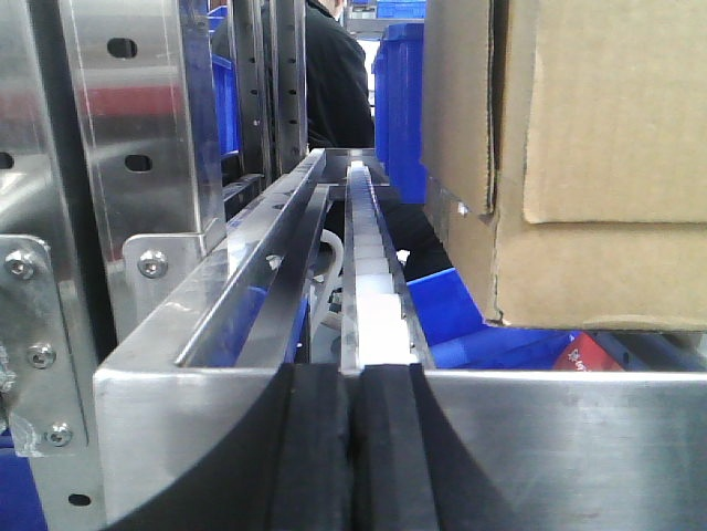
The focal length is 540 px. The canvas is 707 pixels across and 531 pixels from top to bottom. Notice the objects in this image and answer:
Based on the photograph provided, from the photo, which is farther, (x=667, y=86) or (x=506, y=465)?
(x=667, y=86)

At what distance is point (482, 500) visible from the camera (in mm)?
67

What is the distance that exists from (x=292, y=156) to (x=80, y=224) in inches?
26.67

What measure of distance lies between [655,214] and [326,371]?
177 millimetres

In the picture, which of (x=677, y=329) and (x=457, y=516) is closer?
(x=457, y=516)

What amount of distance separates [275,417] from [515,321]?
17.0 cm

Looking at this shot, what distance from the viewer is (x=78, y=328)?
287 millimetres

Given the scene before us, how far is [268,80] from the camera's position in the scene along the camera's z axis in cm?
88.5

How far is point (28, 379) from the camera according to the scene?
290 millimetres

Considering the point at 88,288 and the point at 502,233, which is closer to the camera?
the point at 502,233

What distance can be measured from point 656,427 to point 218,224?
0.673 ft

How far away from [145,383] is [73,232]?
0.160m

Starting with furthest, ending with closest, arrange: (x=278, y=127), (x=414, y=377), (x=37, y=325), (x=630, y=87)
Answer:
(x=278, y=127)
(x=37, y=325)
(x=630, y=87)
(x=414, y=377)

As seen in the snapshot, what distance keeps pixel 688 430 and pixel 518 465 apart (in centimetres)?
5.6

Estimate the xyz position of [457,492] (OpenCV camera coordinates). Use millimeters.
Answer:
(14, 31, 68)

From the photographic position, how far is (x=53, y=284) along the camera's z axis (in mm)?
278

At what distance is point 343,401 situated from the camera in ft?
0.286

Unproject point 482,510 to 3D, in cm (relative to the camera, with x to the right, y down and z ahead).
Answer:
(1.6, 3.2, 6.5)

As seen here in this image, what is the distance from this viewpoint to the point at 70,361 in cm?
28.7

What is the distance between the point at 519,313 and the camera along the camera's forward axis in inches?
9.06

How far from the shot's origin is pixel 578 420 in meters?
0.152

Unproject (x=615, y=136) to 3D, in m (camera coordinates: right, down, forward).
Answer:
(0.102, -0.039, 0.207)

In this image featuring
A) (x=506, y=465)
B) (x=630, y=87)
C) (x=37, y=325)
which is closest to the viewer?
(x=506, y=465)
